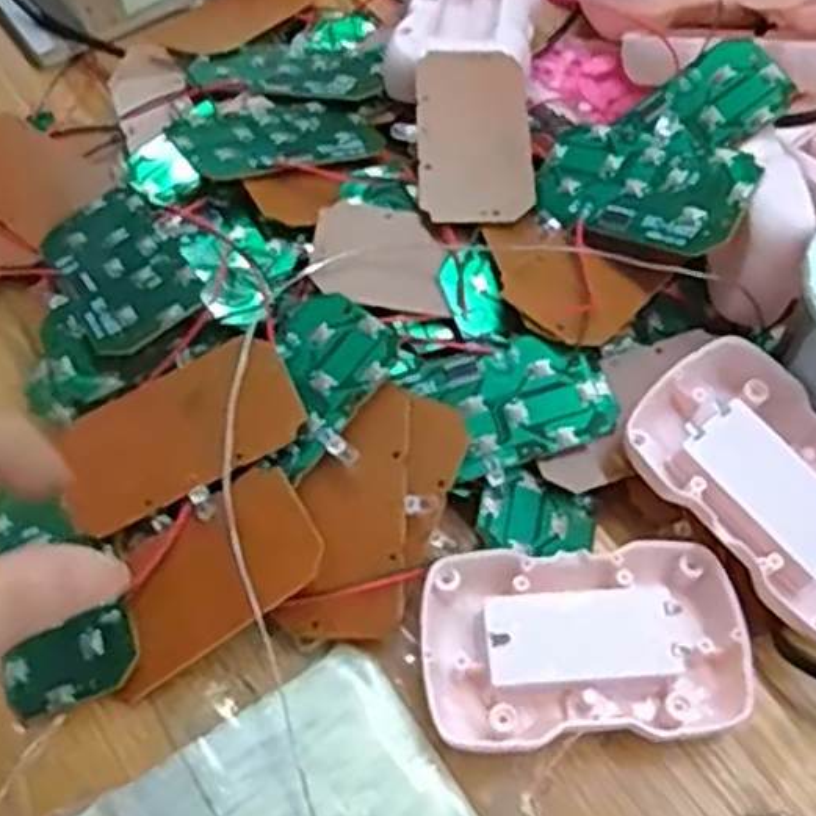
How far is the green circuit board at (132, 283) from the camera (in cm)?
32.6
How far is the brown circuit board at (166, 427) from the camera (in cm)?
29.9
